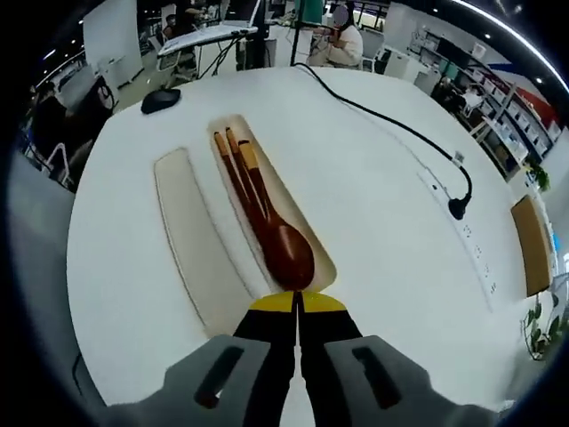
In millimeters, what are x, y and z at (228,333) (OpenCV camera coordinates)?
(-54, 103, 124)

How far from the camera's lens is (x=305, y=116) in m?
0.288

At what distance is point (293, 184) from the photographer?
210mm

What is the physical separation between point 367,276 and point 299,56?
201.7cm

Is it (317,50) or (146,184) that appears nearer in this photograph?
(146,184)

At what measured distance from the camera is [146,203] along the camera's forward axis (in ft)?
0.570

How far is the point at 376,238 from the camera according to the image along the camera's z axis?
187mm

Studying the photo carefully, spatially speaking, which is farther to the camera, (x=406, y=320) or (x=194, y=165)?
(x=194, y=165)

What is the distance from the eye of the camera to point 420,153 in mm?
288

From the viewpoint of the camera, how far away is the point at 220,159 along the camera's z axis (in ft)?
0.711

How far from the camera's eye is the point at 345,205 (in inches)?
8.00

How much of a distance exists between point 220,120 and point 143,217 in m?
0.187

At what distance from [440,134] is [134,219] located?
65.4 cm

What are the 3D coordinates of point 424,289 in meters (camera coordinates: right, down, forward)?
(0.148, 0.092, 0.160)

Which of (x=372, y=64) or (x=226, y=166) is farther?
(x=372, y=64)

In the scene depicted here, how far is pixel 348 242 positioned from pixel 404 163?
184mm

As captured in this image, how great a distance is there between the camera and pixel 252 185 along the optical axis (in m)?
0.191

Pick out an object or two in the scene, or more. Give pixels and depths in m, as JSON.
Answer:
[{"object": "wooden cutlery case", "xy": [322, 266], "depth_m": 0.166}, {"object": "dark wooden spoon", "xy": [286, 253], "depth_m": 0.147}]
